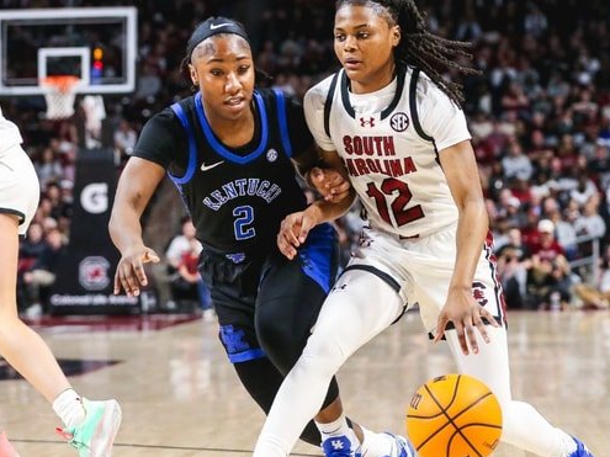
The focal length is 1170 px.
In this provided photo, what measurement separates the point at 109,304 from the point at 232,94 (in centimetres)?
1164

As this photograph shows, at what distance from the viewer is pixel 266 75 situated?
483 cm

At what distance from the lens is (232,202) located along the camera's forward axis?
4.37m

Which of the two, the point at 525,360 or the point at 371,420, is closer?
the point at 371,420

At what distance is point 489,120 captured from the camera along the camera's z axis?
20521mm

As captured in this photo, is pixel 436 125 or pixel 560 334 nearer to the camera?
pixel 436 125

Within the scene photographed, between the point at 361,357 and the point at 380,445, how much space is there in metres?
5.31

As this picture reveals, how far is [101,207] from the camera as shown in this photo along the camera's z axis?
592 inches

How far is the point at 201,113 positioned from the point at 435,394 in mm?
1346

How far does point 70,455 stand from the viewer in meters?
5.32

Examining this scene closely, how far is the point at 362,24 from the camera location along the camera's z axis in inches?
166

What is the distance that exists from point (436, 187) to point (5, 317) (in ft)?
5.52

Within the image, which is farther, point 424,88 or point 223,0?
point 223,0

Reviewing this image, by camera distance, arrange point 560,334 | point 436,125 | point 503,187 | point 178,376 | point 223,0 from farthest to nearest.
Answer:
point 223,0 → point 503,187 → point 560,334 → point 178,376 → point 436,125

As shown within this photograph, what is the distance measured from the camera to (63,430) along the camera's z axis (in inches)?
171

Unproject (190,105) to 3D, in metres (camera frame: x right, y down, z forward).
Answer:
(-0.43, -0.46, 4.39)

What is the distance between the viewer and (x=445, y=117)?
164 inches

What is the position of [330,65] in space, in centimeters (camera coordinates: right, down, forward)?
(51, -322, 2319)

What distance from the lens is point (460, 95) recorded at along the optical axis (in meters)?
4.39

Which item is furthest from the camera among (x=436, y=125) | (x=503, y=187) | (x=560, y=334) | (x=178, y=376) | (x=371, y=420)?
(x=503, y=187)

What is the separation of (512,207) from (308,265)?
13590 millimetres

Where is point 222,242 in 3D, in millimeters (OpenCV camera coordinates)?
(-312, 51, 4452)

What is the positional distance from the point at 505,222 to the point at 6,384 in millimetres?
10645
